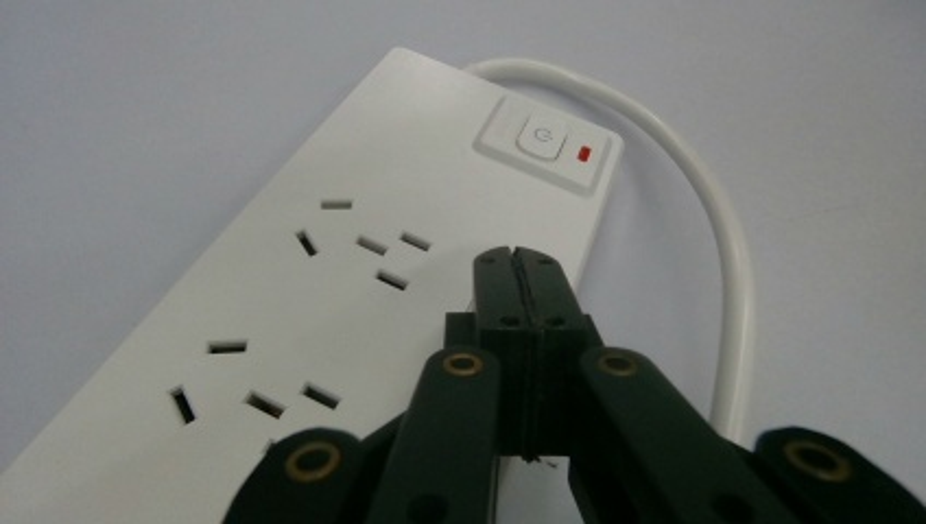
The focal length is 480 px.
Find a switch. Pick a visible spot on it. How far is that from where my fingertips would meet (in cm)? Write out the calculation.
Where the fingertips would meet: at (503, 293), depth ≈ 11.4 cm
Switch: at (542, 138), depth ≈ 14.5 cm
Ahead = object depth − fingertip depth = 14.5 − 11.4 = 3.1 cm
Right of the fingertips ≈ 1.5 cm
Down from the fingertips ≈ -4.5 cm
Straight-line distance = √(ahead² + right² + down²) = √(3.1² + 1.5² + (-4.5)²) = 5.7 cm
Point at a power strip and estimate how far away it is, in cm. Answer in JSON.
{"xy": [444, 169], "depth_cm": 13.6}
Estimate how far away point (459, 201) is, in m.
0.131
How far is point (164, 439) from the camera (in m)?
0.090
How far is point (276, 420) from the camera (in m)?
0.095
